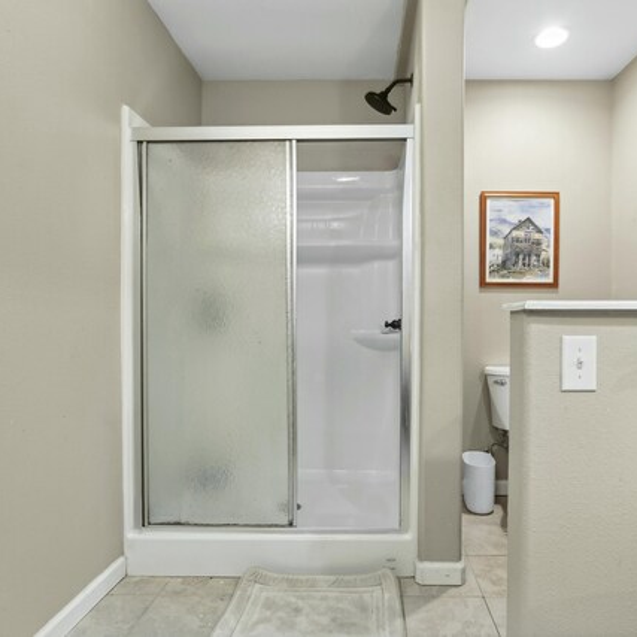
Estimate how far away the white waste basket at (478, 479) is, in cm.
247.3
